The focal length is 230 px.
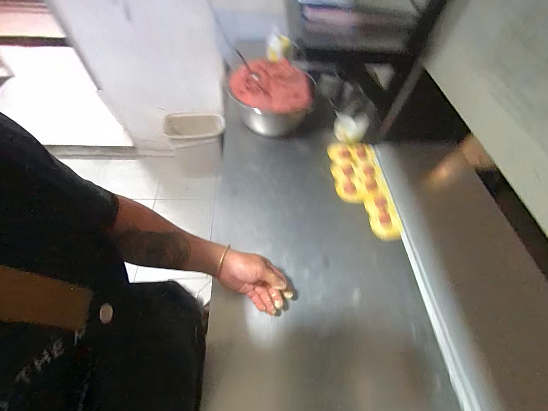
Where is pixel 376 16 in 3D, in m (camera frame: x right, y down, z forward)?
(0.255, -0.469, 0.580)

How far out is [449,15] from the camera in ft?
1.62

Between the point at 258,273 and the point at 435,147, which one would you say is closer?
the point at 258,273

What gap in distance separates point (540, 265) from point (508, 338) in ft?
0.67

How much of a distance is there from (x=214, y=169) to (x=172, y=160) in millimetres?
310

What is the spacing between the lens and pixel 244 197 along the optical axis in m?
1.58

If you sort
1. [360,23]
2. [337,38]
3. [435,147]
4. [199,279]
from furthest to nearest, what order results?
[199,279]
[435,147]
[337,38]
[360,23]

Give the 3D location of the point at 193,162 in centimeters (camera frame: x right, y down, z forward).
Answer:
(-54.9, -29.4, 159.2)

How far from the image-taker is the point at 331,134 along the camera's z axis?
0.79 metres

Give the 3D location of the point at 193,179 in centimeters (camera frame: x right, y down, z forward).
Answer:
(-55.6, -18.2, 161.9)

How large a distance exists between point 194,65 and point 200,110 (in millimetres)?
275

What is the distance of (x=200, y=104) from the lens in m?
1.32

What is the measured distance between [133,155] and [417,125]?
168.1 centimetres

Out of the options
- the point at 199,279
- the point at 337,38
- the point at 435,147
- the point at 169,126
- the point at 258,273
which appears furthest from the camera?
the point at 169,126

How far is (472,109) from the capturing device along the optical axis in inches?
25.74

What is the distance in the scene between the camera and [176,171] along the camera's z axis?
162.1 cm

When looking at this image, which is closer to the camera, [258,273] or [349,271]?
[258,273]

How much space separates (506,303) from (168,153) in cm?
177.5

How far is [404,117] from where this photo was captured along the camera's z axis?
0.73m

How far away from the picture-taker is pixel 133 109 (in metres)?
1.47

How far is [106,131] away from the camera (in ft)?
5.29

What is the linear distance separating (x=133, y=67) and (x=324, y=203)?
134.8 cm

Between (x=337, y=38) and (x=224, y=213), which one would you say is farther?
(x=224, y=213)
